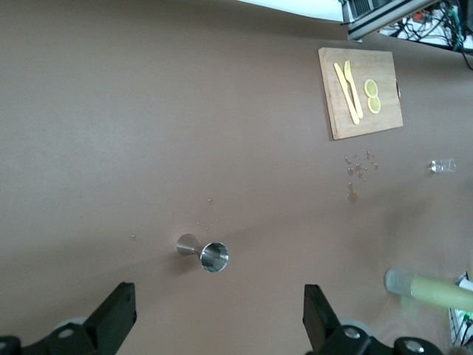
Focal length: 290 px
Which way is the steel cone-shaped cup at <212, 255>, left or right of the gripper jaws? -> left
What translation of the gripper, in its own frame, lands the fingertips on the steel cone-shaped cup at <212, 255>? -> 1.3 inches left, 3.3 inches down, 11.4 inches forward
